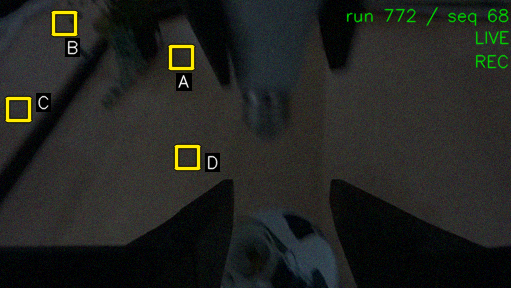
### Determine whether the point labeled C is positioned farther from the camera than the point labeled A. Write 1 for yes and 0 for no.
1

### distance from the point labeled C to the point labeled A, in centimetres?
~39.4 centimetres

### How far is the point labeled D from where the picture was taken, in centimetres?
~31.8 centimetres

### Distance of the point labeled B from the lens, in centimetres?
~78.0 centimetres

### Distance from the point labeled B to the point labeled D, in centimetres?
~78.8 centimetres

